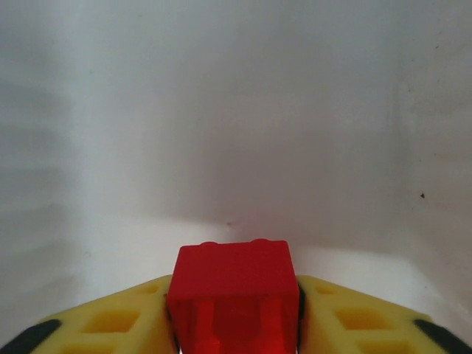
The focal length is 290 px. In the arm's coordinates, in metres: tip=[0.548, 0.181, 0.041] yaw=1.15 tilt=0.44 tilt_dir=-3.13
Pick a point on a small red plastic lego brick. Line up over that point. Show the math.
Small red plastic lego brick: at (232, 290)
Going straight down, the gripper lands at: (238, 289)
Error right in the picture ≈ 0.003 m
Error up in the picture ≈ 0.009 m
Picture right, in the arm's axes = (cos(yaw), sin(yaw)) = (cos(1.15), sin(1.15)) = (0.408, 0.913)
Picture up, in the arm's axes = (-sin(yaw), cos(yaw)) = (-0.913, 0.408)
Move = error right × picture right + error up × picture up = 0.003 × (0.408, 0.913) + 0.009 × (-0.913, 0.408) = (-0.007, 0.006) m
Goal = tip + move = (0.548, 0.181) + (-0.007, 0.006) = (0.541, 0.187) m
Distance to move = √((-0.007)² + 0.006²) = 0.009 m
Lined up before moving (within 0.02 m)? 0.009 < 0.02, so yes
